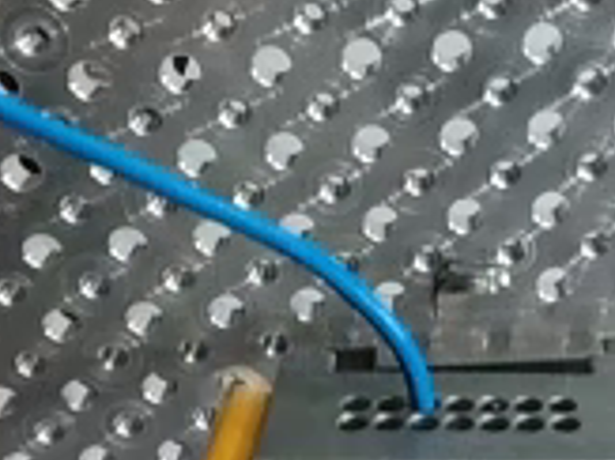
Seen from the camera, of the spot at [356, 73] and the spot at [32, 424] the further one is the spot at [32, 424].
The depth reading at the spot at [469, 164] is two hundred fifty-eight millimetres.
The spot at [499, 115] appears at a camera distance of two hundred fifty-three millimetres.
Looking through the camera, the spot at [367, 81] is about two hundred fifty-three millimetres away.
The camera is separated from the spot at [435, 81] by two hundred fifty-one millimetres.
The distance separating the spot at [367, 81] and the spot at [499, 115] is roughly thirty-one millimetres.
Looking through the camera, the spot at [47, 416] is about two hundred ninety-four millimetres away.
